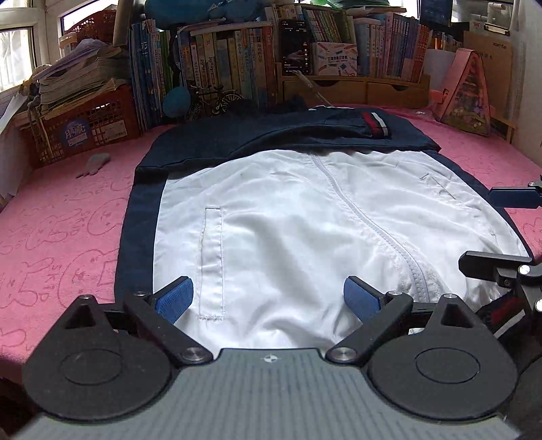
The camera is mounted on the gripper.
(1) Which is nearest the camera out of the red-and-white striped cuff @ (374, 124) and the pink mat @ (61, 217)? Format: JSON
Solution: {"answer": "pink mat"}
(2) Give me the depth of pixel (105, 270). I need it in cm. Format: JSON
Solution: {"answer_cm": 19.8}
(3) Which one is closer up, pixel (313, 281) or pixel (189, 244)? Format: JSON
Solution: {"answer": "pixel (313, 281)"}
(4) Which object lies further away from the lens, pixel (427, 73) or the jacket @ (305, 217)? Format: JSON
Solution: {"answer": "pixel (427, 73)"}
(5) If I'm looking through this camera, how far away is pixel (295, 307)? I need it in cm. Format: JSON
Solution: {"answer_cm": 14.7}
